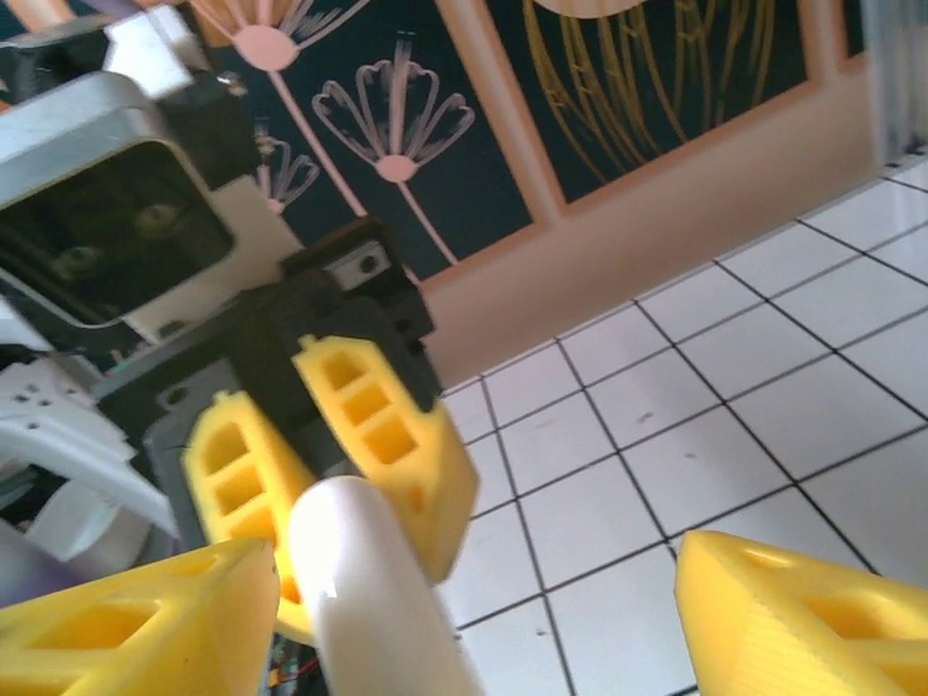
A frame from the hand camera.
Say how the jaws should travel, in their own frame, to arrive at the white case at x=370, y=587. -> left by 0.018 metres / down by 0.008 metres / forward by 0.003 metres
